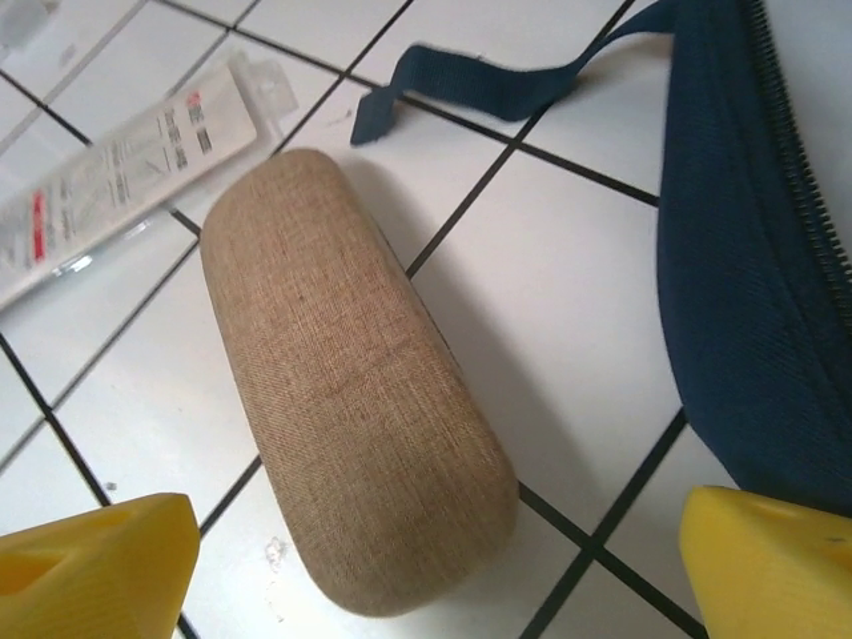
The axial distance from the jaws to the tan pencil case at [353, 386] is 5.2 cm.
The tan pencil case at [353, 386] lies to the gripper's left.
